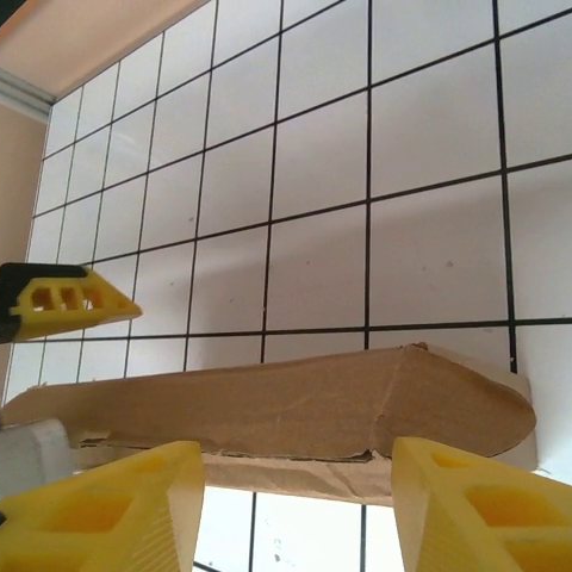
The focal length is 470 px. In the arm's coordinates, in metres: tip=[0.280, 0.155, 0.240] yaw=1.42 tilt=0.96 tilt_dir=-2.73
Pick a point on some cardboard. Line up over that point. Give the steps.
Cardboard: at (309, 428)
Going straight down, the gripper lands at: (540, 443)
Error right in the image ~ -0.032 m
Error up in the image ~ 0.008 m
Image right, in the arm's axes = (cos(yaw), sin(yaw)) = (cos(1.42), sin(1.42)) = (0.150, 0.989)
Image up, in the arm's axes = (-sin(yaw), cos(yaw)) = (-0.989, 0.150)
Move = error right * image right + error up * image up = -0.032 * (0.150, 0.989) + 0.008 * (-0.989, 0.150) = (-0.013, -0.030) m
Goal = tip + move = (0.280, 0.155) + (-0.013, -0.030) = (0.267, 0.125) m
Length of the move = sqrt((-0.013)**2 + (-0.030)**2) = 0.033 m
Lined up before moving (within 0.02 m)? 0.033 >= 0.02, so no
